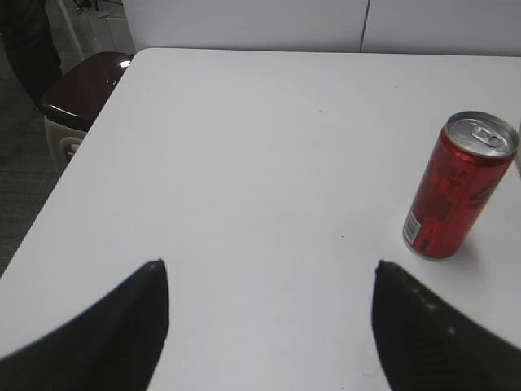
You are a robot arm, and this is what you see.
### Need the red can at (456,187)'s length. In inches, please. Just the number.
5.6

